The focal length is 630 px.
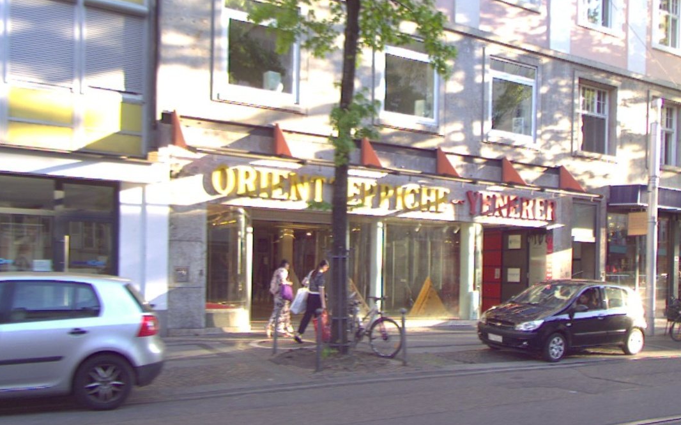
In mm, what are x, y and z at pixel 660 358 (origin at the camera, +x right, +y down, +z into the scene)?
(5932, 2605, 11499)

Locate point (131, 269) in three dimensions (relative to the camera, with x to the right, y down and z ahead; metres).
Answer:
(-4.25, 1.12, 12.75)

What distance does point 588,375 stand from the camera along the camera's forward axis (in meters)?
9.22

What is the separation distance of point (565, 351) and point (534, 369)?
2889mm

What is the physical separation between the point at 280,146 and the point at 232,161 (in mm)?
1116

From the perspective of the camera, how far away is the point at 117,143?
41.8 feet

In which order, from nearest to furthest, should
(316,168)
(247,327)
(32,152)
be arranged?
(32,152) < (247,327) < (316,168)

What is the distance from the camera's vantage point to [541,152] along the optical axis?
1882 centimetres

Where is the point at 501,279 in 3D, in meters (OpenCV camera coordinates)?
(5.14, 2.08, 19.92)

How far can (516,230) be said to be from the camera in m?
19.6

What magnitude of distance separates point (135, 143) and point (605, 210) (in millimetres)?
15525

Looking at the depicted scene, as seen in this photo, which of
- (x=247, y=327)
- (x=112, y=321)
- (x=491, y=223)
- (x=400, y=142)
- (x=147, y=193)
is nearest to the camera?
(x=112, y=321)

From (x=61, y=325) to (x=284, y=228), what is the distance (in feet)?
47.1

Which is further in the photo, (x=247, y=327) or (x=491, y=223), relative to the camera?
(x=491, y=223)

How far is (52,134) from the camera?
39.9ft

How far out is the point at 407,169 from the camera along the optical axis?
14473 mm

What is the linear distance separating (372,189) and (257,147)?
313cm

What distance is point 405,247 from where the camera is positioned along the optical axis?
76.6ft

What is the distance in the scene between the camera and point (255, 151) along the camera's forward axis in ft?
41.4

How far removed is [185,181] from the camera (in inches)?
528

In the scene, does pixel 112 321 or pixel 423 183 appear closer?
pixel 112 321

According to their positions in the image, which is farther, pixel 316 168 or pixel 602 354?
pixel 316 168

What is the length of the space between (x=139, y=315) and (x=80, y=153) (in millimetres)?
6075
